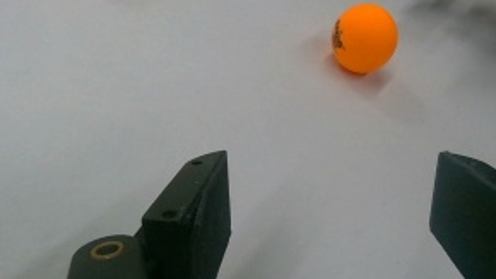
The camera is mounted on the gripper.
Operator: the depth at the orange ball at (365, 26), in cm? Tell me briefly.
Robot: From the lens, the orange ball at (365, 26) is about 21.1cm away.
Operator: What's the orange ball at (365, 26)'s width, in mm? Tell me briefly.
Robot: The width of the orange ball at (365, 26) is 38mm.
